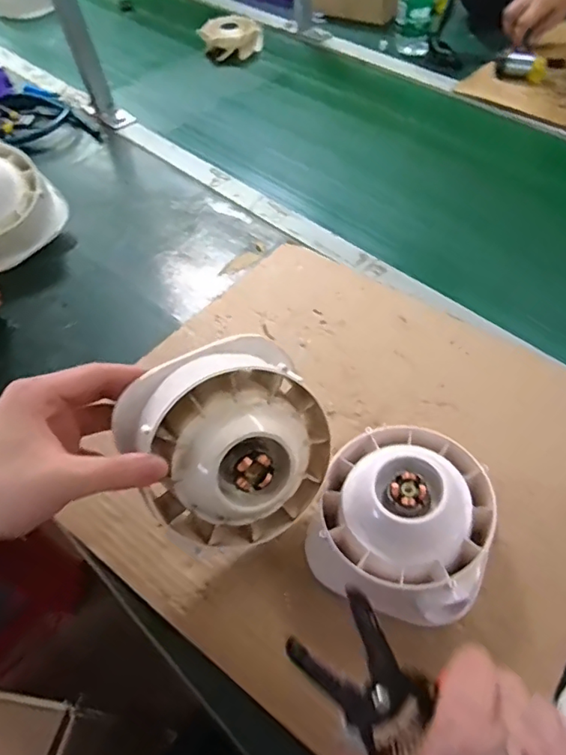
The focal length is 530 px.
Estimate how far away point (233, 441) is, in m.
0.325
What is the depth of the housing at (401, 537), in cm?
40.1
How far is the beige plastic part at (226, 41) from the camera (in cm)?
99.7
